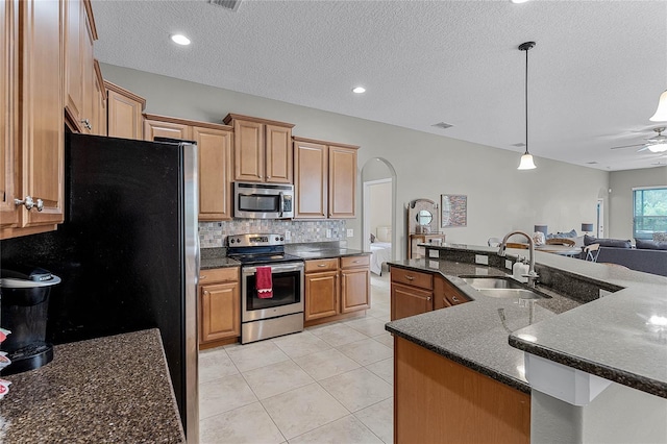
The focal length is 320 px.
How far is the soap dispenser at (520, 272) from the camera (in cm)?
225.2
